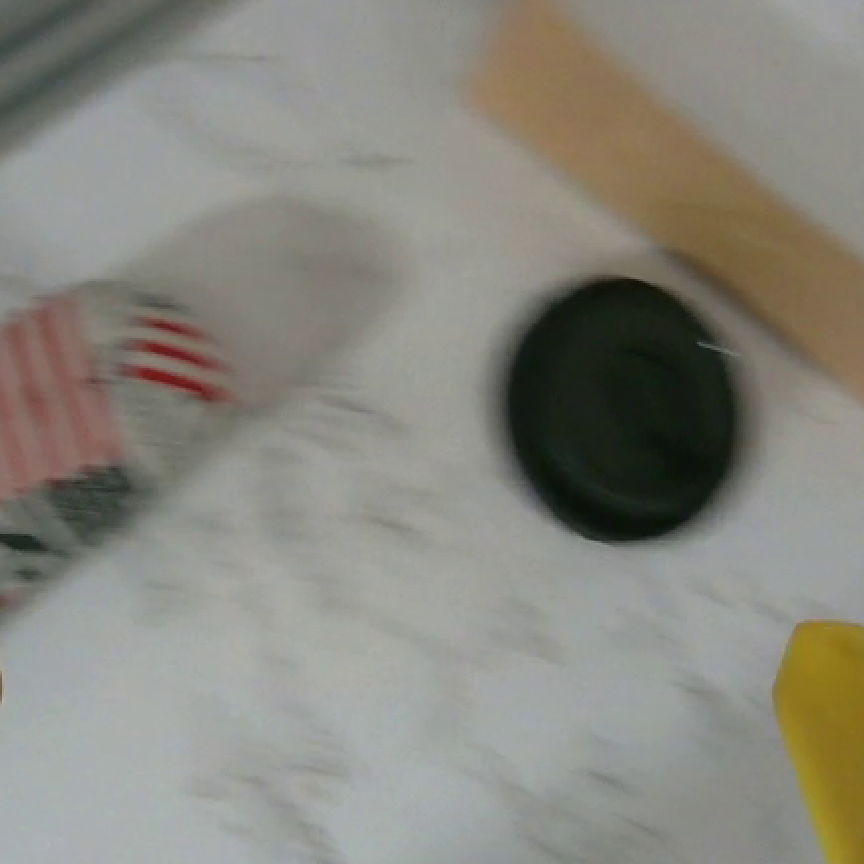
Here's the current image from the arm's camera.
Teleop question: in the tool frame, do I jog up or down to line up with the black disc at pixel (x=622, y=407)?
down
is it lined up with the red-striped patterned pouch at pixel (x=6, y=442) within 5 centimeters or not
no
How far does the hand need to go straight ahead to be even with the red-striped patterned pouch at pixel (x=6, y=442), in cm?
about 8.9 centimeters
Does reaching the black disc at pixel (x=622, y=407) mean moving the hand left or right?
right
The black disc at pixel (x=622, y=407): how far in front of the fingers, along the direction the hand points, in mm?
about 145 millimeters
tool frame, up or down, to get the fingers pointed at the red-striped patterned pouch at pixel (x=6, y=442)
down
